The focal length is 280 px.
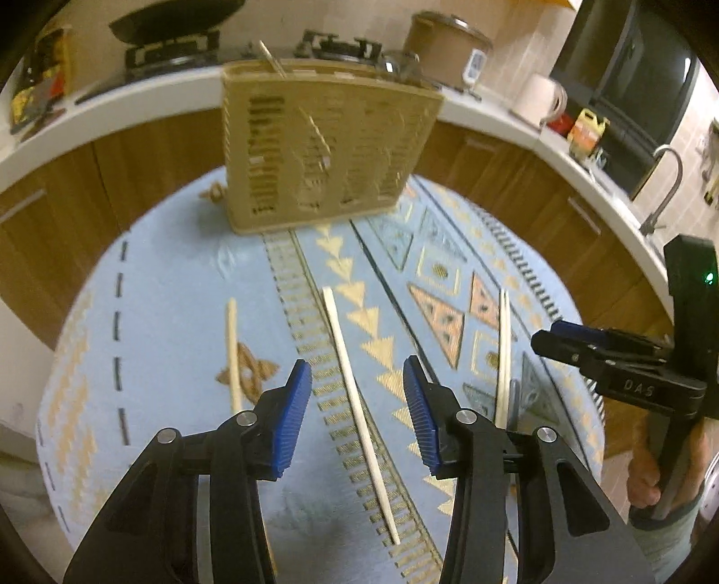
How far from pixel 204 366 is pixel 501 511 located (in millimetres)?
187

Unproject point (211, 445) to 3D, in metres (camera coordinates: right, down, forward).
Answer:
(-0.046, 0.046, 0.068)

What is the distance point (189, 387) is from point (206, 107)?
0.342 metres

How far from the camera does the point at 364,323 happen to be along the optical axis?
0.217 meters

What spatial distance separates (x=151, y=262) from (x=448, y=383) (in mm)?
277

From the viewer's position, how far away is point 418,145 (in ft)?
0.768

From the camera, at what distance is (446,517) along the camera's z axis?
5.60 inches

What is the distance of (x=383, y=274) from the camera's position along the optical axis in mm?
249

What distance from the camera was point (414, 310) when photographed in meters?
0.235

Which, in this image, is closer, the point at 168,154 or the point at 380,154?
the point at 380,154

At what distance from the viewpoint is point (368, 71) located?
20.3cm

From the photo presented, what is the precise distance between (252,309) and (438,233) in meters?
0.218

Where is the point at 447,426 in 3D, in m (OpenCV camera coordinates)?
(0.027, 0.040, 0.077)

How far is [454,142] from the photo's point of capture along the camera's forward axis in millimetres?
546

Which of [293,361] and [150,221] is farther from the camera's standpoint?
[150,221]

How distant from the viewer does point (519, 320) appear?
262 mm

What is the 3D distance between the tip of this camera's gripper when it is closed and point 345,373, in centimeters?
6.1

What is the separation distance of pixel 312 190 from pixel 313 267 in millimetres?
69

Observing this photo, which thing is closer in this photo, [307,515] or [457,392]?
[307,515]

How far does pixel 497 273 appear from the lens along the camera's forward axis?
29.3cm

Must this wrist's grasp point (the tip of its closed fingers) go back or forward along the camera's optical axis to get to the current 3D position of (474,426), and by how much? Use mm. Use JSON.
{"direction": "back", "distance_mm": 58}

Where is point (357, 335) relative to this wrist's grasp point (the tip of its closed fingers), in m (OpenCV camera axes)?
(-0.001, -0.006, 0.079)

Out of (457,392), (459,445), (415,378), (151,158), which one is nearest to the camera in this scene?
(459,445)

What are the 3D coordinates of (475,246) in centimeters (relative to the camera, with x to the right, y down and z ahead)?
(14.0, -6.2, 31.0)

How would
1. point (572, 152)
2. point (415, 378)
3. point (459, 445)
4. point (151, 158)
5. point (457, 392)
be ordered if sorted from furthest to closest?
point (572, 152) > point (151, 158) > point (457, 392) > point (415, 378) > point (459, 445)

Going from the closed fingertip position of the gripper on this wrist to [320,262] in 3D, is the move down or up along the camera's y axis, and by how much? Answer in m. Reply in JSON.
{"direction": "up", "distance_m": 0.066}

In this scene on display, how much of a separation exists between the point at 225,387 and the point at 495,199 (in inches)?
38.45
